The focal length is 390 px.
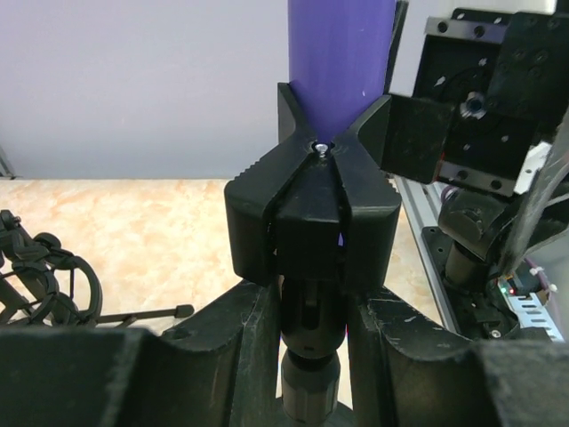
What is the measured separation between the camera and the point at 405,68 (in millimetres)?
620

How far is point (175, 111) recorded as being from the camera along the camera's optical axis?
2.228 ft

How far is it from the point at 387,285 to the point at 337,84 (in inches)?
16.00

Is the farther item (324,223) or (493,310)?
(493,310)

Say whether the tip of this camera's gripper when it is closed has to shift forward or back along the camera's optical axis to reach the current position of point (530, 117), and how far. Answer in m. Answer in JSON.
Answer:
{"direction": "forward", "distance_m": 0.043}

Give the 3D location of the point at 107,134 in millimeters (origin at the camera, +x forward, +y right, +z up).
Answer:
(710, -317, 141)

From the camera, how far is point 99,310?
0.885 ft

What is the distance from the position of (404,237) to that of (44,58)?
0.624 meters

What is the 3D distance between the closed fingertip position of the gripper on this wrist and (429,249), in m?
0.419

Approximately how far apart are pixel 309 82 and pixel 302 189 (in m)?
0.045

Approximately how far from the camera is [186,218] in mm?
599

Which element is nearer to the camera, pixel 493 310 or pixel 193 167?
pixel 493 310

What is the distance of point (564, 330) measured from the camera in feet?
1.375

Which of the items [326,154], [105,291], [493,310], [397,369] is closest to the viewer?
[397,369]

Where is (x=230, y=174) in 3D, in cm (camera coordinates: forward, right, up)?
(75.8, -10.3, 7.5)

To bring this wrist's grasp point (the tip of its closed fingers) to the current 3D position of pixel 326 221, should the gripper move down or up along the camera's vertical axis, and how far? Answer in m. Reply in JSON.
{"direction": "up", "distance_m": 0.018}

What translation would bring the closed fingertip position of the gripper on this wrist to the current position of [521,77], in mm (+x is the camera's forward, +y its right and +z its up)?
(39, 111, 89)

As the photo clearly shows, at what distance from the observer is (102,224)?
594 millimetres

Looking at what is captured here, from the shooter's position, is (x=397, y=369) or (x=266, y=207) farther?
(x=266, y=207)

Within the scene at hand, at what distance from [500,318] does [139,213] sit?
0.523 meters

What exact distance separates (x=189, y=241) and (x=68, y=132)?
0.344 meters

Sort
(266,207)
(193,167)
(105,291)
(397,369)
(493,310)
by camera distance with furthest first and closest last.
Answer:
(193,167), (105,291), (493,310), (266,207), (397,369)

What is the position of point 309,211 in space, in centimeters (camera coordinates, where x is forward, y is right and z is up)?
(8.6, 0.6, 0.0)

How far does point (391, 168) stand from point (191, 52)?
482 millimetres

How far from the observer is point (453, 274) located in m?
0.453

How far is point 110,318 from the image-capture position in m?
0.424

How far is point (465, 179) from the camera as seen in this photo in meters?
0.228
